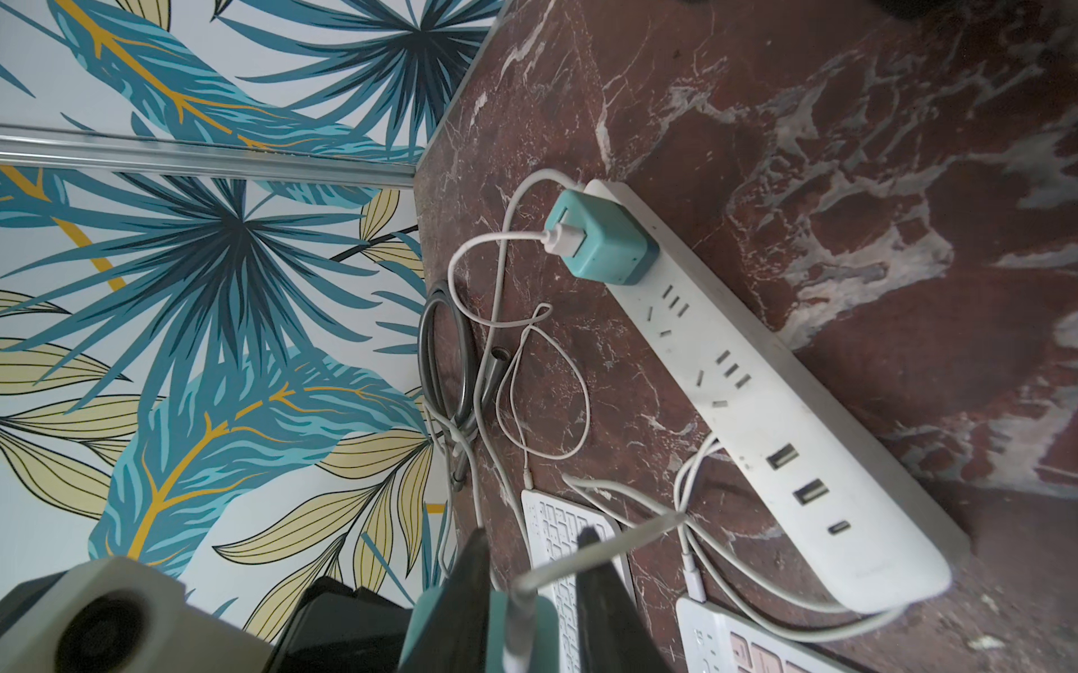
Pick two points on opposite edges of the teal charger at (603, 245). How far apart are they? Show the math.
True span ≈ 5.7 cm
Endpoints: (557, 199), (638, 280)
Span in pixels = √((638 − 557)² + (280 − 199)²) = 115 px
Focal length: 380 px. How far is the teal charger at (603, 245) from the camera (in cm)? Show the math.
Depth = focal length × true span ÷ span in pixels = 380 × 5.7 ÷ 115 = 18.8 cm
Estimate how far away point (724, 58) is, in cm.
18.4
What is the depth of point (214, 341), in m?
0.563
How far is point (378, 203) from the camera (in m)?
0.699
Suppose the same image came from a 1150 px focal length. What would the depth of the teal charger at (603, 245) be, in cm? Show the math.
Depth = focal length × true span ÷ span in pixels = 1150 × 5.7 ÷ 115 = 57.0 cm
